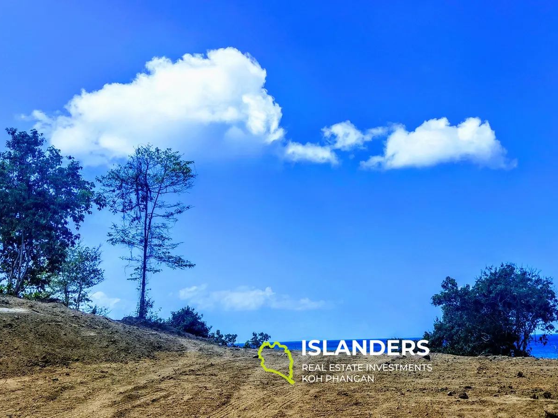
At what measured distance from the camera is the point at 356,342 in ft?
35.7

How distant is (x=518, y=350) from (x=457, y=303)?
2516 mm

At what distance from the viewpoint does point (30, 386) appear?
842 centimetres

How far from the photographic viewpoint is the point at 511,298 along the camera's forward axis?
16.1 meters

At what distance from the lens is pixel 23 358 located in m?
10.3

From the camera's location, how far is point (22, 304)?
14.2 meters

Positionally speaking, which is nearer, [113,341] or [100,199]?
[113,341]

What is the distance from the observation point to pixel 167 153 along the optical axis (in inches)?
893

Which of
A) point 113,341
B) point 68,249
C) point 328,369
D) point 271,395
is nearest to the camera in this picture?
point 271,395

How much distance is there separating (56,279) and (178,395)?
1560cm

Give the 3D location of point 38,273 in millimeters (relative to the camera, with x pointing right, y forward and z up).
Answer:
(-9955, 22037, -2711)

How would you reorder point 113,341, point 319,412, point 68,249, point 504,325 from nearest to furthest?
1. point 319,412
2. point 113,341
3. point 504,325
4. point 68,249

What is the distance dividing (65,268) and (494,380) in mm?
18125

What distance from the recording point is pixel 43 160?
22.1 m

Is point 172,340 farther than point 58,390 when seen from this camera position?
Yes

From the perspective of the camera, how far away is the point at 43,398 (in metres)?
7.58

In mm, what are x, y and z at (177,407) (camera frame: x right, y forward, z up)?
(-1327, 6796, -2670)

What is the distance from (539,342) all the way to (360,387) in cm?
1201

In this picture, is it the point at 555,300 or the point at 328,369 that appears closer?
the point at 328,369

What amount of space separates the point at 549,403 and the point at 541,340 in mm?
12224

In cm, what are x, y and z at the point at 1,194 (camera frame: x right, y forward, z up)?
(-1096, 2114, 56)

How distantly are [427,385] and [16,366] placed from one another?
755 cm

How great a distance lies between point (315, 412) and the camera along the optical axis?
237 inches
